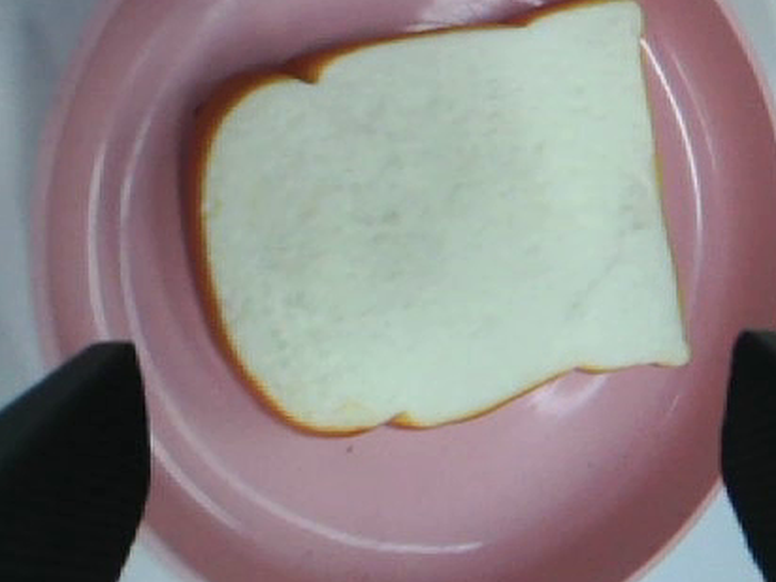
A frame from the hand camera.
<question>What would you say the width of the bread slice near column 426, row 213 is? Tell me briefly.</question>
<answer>Close to 12.8 centimetres.</answer>
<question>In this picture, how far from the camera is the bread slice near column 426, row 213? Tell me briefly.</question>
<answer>Looks like 23.8 centimetres.</answer>
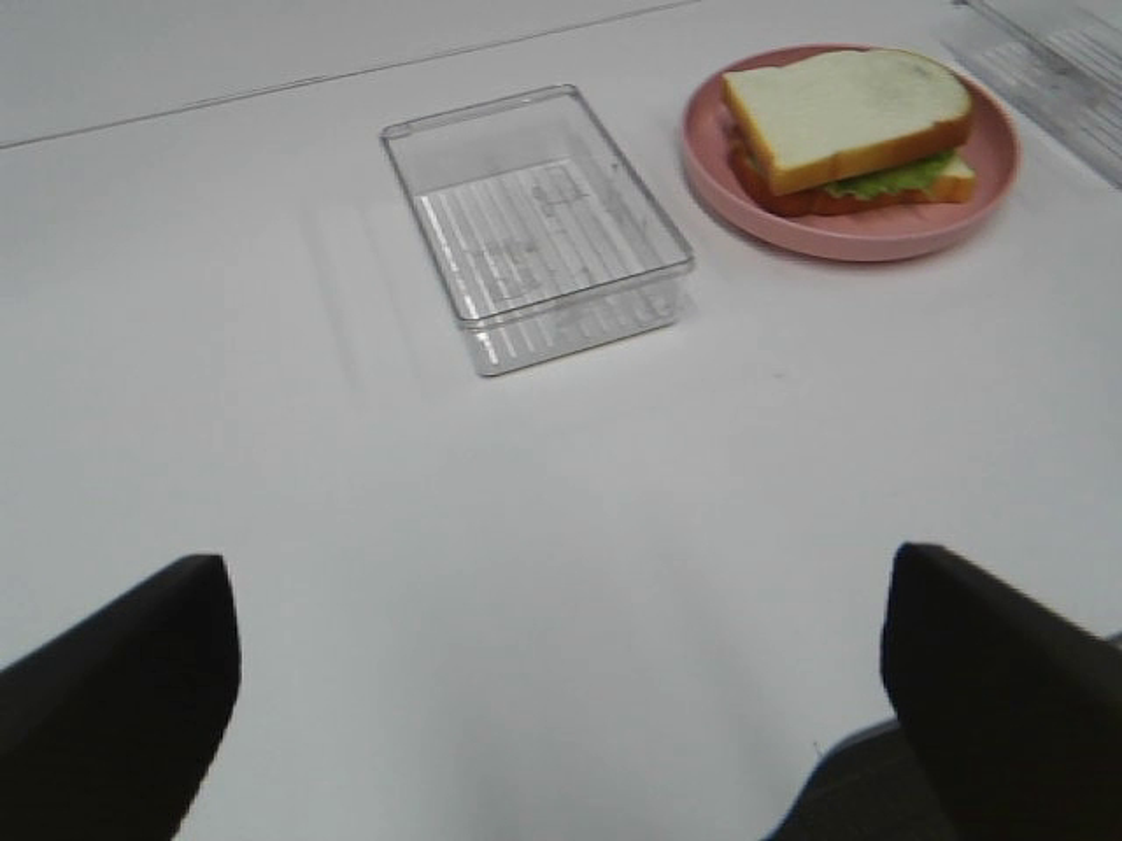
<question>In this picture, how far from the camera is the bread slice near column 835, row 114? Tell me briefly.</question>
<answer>Looks like 52.7 centimetres.</answer>
